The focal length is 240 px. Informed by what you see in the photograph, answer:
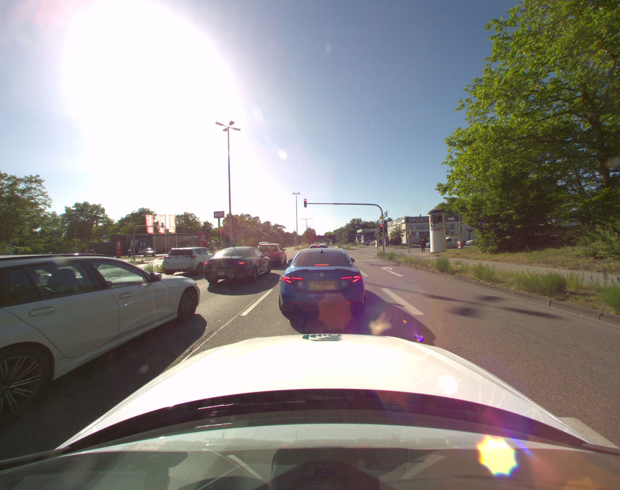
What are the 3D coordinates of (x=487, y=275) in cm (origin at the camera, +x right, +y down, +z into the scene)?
(606, 103, 799)

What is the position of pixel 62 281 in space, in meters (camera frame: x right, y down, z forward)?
(-3.92, 0.57, 3.99)

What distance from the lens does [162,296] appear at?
13.9 ft

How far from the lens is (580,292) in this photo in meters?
5.64

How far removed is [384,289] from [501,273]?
15.7ft

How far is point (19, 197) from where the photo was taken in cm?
2188

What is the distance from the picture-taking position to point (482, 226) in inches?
586

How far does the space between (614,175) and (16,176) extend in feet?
135

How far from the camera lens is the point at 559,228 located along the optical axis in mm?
12644

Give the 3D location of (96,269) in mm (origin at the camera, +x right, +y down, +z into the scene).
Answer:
(-2836, 316, 3330)

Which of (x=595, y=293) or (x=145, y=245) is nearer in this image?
(x=595, y=293)

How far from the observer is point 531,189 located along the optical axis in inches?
489

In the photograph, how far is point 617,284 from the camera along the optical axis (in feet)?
17.7

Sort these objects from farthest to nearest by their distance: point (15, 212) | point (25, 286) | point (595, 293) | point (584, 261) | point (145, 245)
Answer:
point (145, 245) > point (15, 212) > point (584, 261) > point (595, 293) > point (25, 286)

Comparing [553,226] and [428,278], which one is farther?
[553,226]

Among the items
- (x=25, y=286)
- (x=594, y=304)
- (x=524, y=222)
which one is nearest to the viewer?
(x=25, y=286)

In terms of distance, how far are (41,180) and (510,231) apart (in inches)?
1491

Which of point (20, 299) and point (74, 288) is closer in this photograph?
point (20, 299)

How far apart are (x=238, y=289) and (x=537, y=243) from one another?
52.8ft

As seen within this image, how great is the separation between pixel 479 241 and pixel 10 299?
19.7 meters

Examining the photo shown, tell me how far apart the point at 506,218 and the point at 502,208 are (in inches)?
46.5

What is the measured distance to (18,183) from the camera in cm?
2121

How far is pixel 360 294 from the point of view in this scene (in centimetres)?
468
